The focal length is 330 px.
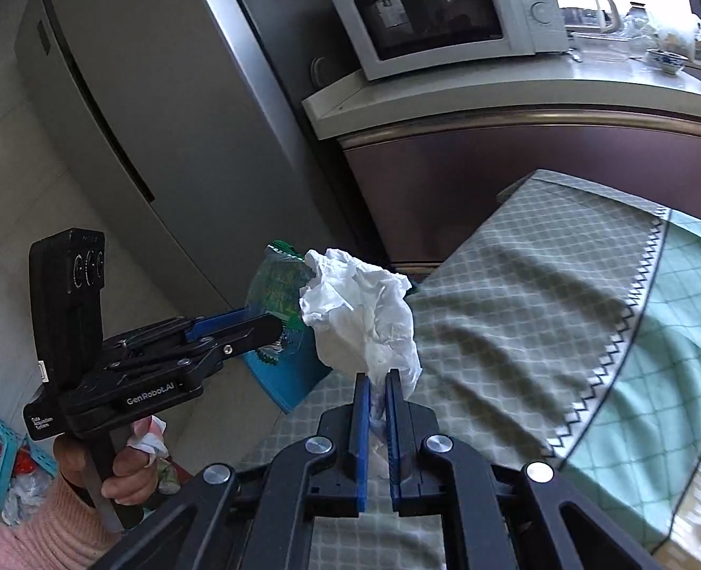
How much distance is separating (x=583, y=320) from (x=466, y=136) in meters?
0.391

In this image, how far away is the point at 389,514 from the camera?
0.498 feet

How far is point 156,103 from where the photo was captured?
503mm

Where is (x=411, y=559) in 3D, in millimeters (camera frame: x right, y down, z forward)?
(30, 148, 128)

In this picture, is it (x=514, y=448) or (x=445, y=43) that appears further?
(x=445, y=43)

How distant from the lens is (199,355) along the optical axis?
0.153m

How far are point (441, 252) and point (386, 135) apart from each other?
0.283 metres

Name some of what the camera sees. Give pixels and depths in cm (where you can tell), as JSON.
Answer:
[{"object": "bin", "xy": [287, 381]}, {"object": "green-patterned cloth", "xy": [556, 306], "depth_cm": 19.9}, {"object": "crumpled white tissue", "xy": [361, 315], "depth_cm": 14.4}, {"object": "fridge", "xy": [149, 94], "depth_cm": 48.9}]

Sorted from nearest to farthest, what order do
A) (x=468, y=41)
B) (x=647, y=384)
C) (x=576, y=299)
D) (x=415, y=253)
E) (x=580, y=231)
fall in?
(x=647, y=384), (x=576, y=299), (x=580, y=231), (x=468, y=41), (x=415, y=253)

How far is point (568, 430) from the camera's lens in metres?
0.140

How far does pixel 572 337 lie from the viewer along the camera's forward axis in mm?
178

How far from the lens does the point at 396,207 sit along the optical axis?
2.096ft

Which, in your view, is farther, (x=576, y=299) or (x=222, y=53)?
(x=222, y=53)

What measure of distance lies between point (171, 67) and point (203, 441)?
136.1cm

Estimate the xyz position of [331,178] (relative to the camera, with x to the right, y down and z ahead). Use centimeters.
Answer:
(-4.1, -21.4, 63.2)

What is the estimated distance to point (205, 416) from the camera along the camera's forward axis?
1306 millimetres

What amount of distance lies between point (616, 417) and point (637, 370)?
3.7 centimetres

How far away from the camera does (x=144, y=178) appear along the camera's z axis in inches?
27.59
